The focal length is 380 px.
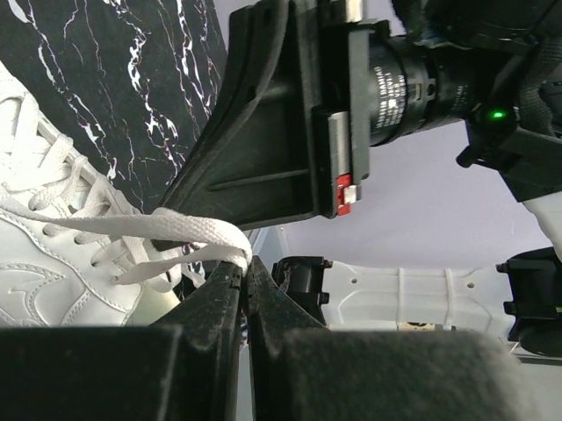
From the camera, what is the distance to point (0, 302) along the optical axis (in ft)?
0.56

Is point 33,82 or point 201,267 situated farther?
point 201,267

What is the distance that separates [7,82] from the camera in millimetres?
170

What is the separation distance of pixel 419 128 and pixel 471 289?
0.26 metres

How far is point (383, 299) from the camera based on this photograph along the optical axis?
0.44m

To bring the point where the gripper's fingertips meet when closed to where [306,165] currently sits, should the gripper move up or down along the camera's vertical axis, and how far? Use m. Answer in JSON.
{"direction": "up", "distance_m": 0.040}

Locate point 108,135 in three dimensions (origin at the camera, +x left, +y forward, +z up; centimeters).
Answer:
(15.4, 32.6, 6.7)

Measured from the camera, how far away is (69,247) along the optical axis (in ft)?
0.57

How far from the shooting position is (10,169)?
16.2 centimetres

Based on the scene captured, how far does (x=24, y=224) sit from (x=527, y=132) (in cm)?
25.5

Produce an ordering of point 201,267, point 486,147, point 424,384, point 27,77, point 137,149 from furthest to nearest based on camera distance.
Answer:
point 201,267 > point 137,149 > point 27,77 > point 486,147 > point 424,384

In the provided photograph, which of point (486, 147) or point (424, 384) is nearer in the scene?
point (424, 384)

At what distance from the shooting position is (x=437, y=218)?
0.71m

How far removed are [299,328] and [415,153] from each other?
0.62 metres

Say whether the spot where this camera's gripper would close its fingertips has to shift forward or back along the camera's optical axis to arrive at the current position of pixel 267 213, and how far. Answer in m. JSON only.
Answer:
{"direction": "forward", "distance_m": 0.041}

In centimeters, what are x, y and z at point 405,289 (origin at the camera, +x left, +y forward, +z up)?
(-13.8, 43.5, -8.9)

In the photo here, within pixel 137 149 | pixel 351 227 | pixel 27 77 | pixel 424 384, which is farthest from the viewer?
pixel 351 227

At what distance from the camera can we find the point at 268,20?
0.528 feet

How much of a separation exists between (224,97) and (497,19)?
5.16 inches

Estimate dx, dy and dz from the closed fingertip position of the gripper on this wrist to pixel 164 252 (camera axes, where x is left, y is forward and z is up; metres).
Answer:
(0.048, 0.053, -0.003)

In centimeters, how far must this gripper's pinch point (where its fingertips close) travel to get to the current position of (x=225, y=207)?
4.0

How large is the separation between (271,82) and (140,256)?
11.2 cm

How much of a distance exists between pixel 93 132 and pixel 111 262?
0.559 ft

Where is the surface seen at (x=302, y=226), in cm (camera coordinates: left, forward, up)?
(-4.3, 80.1, -3.4)

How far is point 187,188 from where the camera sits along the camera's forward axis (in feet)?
0.55

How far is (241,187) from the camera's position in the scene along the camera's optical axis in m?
0.18

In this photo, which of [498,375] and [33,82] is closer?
[498,375]
